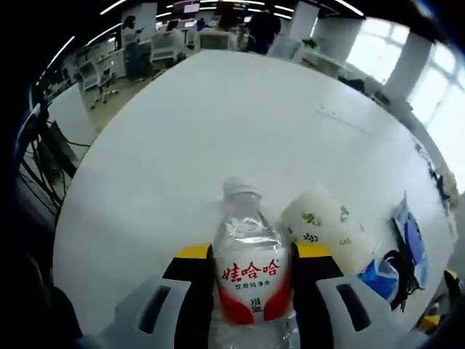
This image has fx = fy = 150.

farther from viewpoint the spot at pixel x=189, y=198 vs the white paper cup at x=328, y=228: The spot at pixel x=189, y=198
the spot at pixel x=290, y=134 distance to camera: 9.7 in
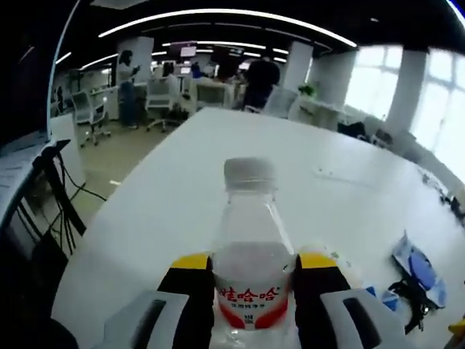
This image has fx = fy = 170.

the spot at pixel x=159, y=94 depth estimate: 91.6 in
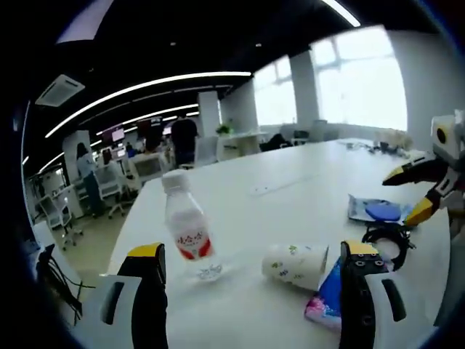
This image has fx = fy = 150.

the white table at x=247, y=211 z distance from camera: 16.1 in
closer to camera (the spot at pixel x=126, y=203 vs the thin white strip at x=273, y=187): The thin white strip at x=273, y=187
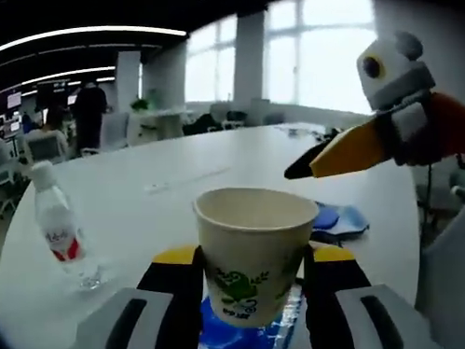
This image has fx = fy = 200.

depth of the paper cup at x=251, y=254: 3.2 in
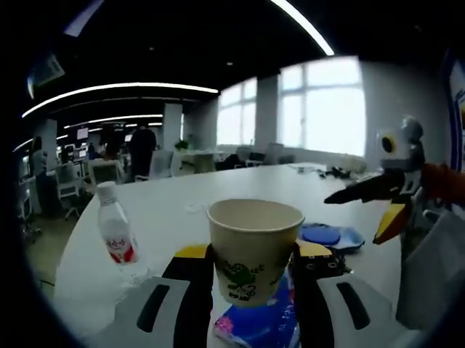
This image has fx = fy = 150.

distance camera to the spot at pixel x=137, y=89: 125.7 in
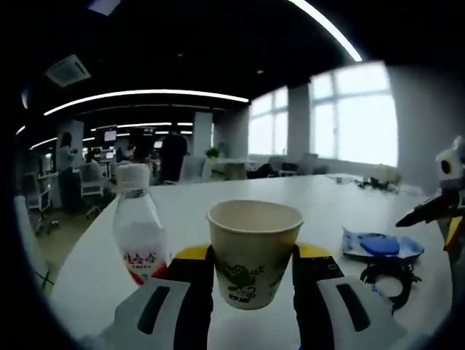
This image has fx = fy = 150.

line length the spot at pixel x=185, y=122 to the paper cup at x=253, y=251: 239.5 in
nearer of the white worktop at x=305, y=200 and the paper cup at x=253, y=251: The paper cup
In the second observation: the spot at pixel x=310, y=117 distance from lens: 142.1 in
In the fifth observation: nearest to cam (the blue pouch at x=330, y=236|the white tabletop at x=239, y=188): The blue pouch
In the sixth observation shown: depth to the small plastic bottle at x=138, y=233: 3.8 in
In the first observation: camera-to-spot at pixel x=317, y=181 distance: 7.9 in
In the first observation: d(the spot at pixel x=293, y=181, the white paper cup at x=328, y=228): 4.0 in
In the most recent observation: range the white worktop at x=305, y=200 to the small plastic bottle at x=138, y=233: 24.8 in
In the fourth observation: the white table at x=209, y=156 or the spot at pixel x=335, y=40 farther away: The spot at pixel x=335, y=40
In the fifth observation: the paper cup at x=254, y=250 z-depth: 3.1 in
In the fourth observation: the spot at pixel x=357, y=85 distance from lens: 73.9 in
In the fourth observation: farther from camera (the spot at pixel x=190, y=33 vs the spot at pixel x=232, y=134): The spot at pixel x=190, y=33
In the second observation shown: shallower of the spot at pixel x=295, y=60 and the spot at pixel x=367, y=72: The spot at pixel x=367, y=72
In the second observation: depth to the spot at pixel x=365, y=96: 104.2 in
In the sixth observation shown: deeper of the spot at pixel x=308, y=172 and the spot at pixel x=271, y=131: The spot at pixel x=271, y=131
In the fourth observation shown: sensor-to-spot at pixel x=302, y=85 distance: 95.4 in
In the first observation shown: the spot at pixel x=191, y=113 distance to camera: 9.4 in
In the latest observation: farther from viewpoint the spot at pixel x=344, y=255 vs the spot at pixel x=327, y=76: The spot at pixel x=327, y=76
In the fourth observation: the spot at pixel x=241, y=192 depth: 5.2 in
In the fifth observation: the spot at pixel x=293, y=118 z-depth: 107.0 in
